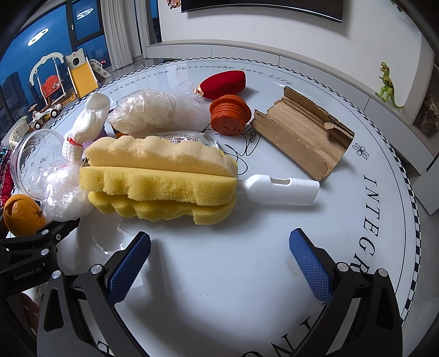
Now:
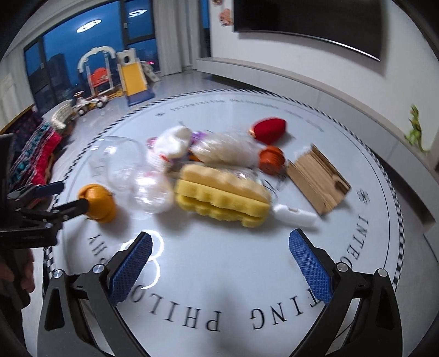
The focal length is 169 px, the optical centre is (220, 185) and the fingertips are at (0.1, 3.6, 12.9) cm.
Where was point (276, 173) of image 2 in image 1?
[240, 132]
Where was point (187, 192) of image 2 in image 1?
[93, 185]
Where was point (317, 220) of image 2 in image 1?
[316, 190]
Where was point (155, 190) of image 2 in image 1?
[64, 186]
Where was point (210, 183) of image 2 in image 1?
[123, 161]
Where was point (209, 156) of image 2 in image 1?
[129, 121]
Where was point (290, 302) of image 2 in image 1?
[300, 329]
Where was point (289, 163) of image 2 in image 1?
[258, 114]
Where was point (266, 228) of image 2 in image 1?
[239, 219]
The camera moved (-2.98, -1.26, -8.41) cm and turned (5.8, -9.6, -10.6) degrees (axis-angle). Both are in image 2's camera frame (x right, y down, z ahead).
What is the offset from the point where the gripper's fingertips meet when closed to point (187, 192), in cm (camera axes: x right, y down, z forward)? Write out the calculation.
Same point in image 1: (93, 185)
Lens distortion: too large to triangulate
Depth ~ 18.2 cm
Right of the camera = (x - centre x) * depth / focal length = (187 - 220) * 18.2 / 169 = -3.6 cm
Down from the camera = (y - centre y) * depth / focal length = (192 - 185) * 18.2 / 169 = 0.8 cm
Offset = (right, down, depth) - fingertips = (-3.6, 0.8, 18.2) - (0.1, 3.6, 12.9) = (-3.7, -2.8, 5.3) cm
Would the fingertips close on that exact spot? no
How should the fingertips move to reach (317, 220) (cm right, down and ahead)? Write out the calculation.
Same point in image 1: (316, 190)
Lens distortion: too large to triangulate
Depth ~ 20.4 cm
Right of the camera ~ 13.6 cm
Down from the camera ~ 4.9 cm
Offset = (right, down, depth) - fingertips = (13.6, 4.9, 20.4) - (0.1, 3.6, 12.9) = (13.5, 1.3, 7.5) cm
Would the fingertips close on that exact spot? no
